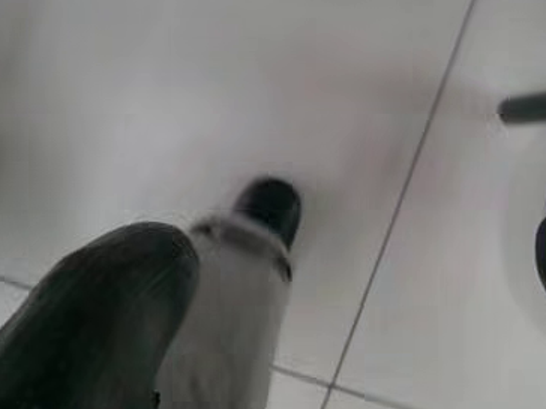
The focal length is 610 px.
How far does the camera sit from the point at 50,274?
That's 80 millimetres.
How far apart are the point at 332,387 and the point at 444,132 in real space, point to point?
Close to 291 millimetres.
how far away is the point at 50,274 from the point at 482,32
Just about 602 millimetres.
Q: distance between the point at 122,159 and the point at 492,210?
About 381 millimetres apart.
How far from the camera would you say the point at 444,132 is?
The camera is 610 millimetres from the point at 444,132.
